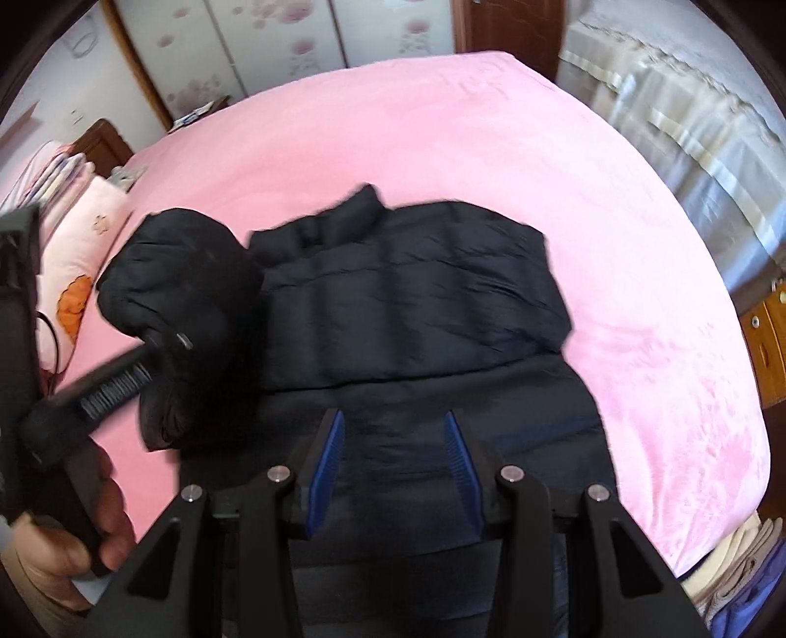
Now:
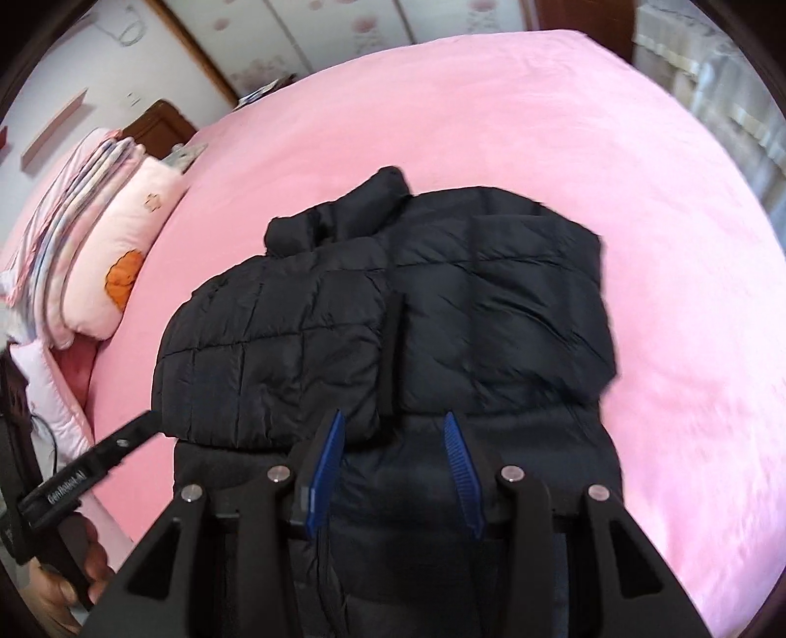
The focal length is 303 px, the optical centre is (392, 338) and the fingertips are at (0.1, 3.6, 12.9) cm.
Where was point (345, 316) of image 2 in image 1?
[355, 307]
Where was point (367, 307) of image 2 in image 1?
[374, 299]
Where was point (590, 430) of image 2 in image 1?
[562, 369]
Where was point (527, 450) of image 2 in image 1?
[517, 390]
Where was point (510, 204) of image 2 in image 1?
[473, 213]
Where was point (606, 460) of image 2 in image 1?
[579, 388]
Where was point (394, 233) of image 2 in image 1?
[380, 239]
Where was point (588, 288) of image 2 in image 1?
[544, 271]
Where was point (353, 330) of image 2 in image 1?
[364, 318]
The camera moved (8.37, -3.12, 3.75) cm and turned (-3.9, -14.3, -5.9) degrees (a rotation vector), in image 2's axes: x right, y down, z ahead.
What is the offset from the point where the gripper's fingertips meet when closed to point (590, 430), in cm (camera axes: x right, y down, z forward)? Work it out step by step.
Same point in image 1: (562, 369)
Lens distortion: significant, but it mostly cancels in the depth
With the camera's turn undone = (562, 369) rotated by (3.9, 14.3, 5.9) degrees = (674, 377)
Shift in x = 674 - 590 = 84 px
Pixels from centre = 674 - 392 = 282 px
Depth = (focal length × move right - pixels from centre × move ahead) / shift = (303 × 8.37 - 282 × 3.75) / 84 = (2536.11 - 1057.5) / 84 = 1478.61 / 84 = 17.6 cm
Right of the camera ≈ 14.2 cm
Down from the camera ≈ 6.6 cm
Offset = (right, down, depth) - fingertips = (14.2, 6.6, 17.6) - (0.1, 3.6, 12.9) = (14.1, 3.0, 4.7) cm
Between the fingers? no
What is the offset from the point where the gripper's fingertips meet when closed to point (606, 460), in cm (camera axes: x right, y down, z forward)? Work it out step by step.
Same point in image 1: (579, 388)
Lens distortion: too large to triangulate
Depth by eye ≈ 16.7 cm
Right of the camera ≈ 15.7 cm
Down from the camera ≈ 8.9 cm
Offset = (right, down, depth) - fingertips = (15.7, 8.9, 16.7) - (0.1, 3.6, 12.9) = (15.6, 5.3, 3.8) cm
Between the fingers? no
